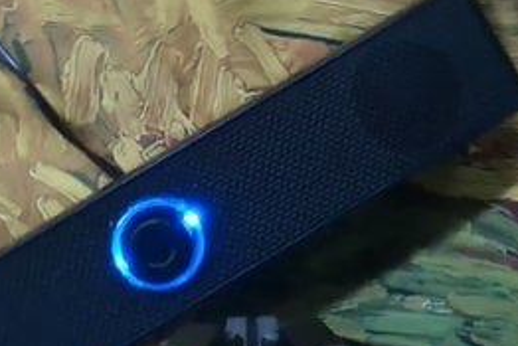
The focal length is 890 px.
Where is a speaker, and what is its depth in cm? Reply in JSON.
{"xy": [392, 105], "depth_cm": 35.3}
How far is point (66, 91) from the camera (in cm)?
40.2
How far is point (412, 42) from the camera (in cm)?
35.3
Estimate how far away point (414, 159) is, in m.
0.35
